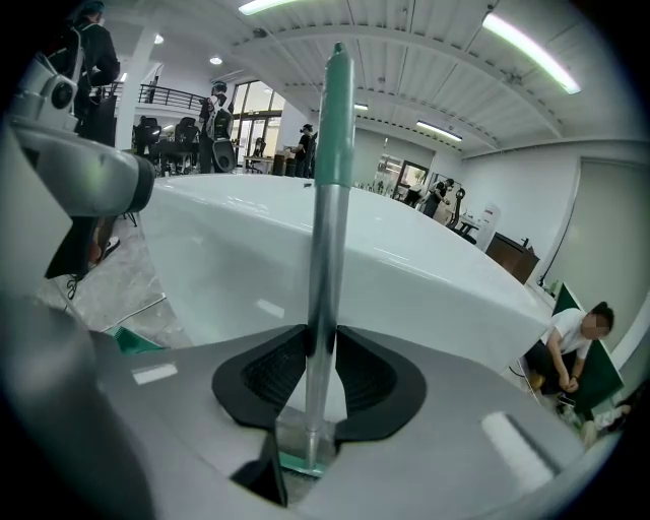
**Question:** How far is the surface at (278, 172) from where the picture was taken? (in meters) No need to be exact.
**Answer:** I'd say 0.54 m.

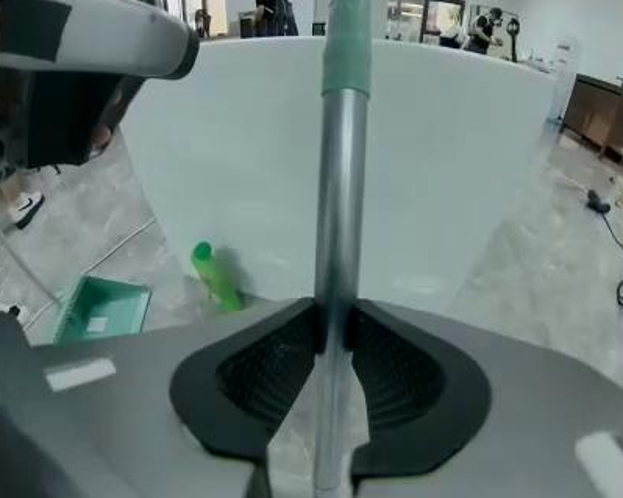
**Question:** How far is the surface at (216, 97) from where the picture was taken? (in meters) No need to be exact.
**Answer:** I'd say 0.27 m.

